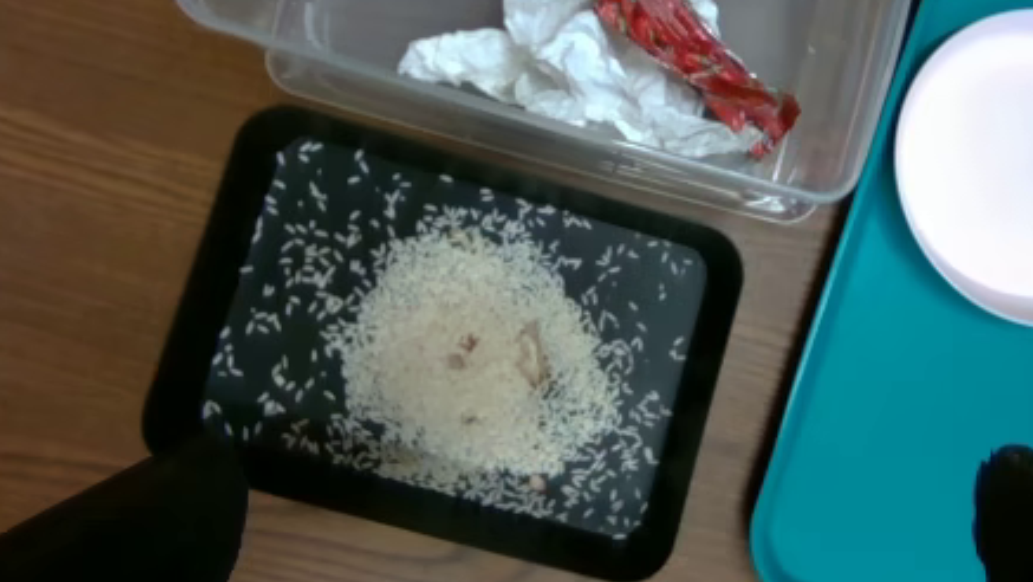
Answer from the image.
Q: 40 cm wide hole, the black tray pass or not
(Y/N)
A: Y
Q: What is the true length of the black tray, not its size in pixels?
A: 28.7 cm
